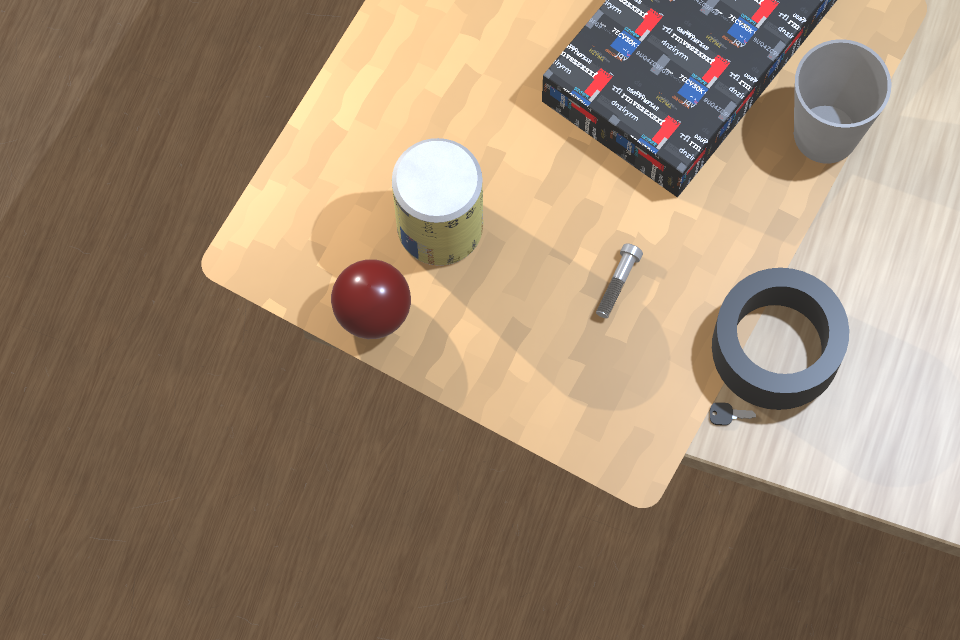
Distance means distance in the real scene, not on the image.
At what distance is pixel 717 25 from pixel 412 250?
326mm

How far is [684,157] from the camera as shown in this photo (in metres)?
1.939

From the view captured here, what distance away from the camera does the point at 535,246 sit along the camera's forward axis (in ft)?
6.478

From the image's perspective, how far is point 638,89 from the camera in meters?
1.959

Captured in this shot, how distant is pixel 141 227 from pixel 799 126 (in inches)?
40.30

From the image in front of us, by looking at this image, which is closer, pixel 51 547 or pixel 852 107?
pixel 852 107

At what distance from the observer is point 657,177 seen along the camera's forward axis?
198.0cm

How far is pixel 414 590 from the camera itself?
258.2cm

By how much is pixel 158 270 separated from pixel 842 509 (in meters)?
1.072

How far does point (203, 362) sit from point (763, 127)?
0.898 meters

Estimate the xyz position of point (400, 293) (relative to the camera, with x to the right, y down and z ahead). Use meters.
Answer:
(-0.066, -0.022, 1.904)

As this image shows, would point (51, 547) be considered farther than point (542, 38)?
Yes

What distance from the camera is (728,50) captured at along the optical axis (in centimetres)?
197.0

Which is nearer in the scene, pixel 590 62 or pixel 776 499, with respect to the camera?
pixel 590 62

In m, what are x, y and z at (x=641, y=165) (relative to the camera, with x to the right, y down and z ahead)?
(0.139, -0.133, 1.982)

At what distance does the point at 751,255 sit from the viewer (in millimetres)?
1970

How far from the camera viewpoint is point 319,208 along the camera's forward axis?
1.987 metres
